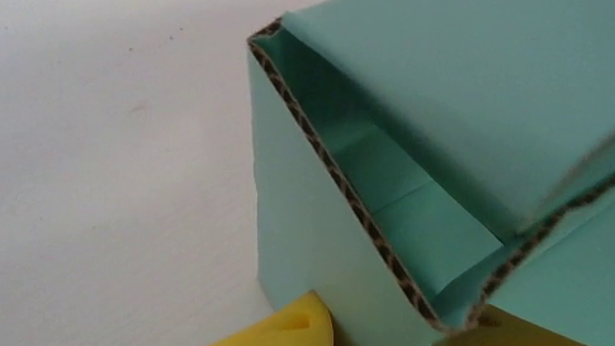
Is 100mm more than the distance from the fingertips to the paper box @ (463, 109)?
Yes
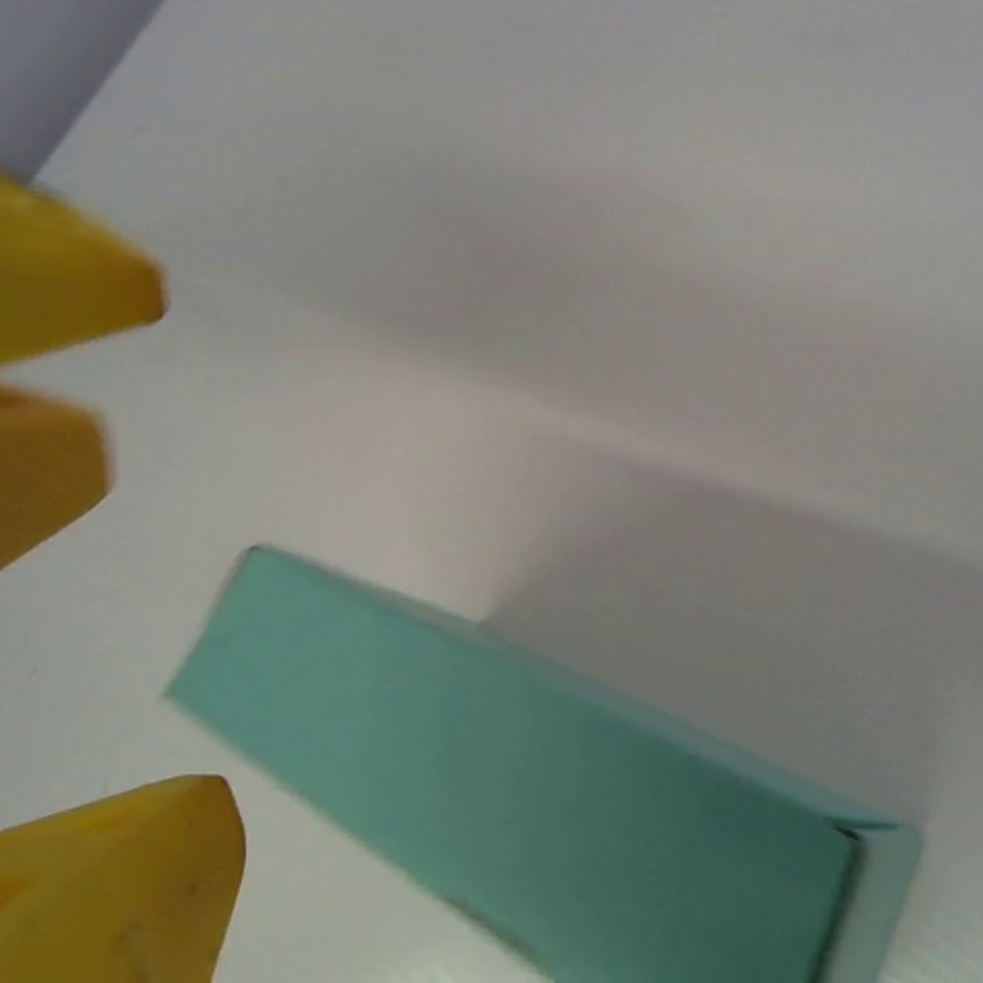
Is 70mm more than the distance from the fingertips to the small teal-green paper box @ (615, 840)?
Yes
